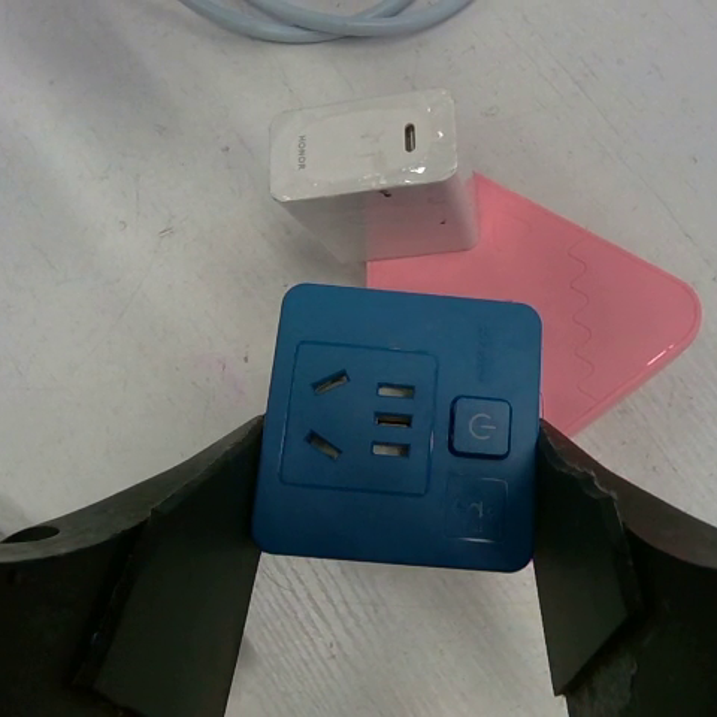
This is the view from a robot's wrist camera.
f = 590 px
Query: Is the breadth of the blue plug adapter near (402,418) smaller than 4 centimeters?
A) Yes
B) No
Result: B
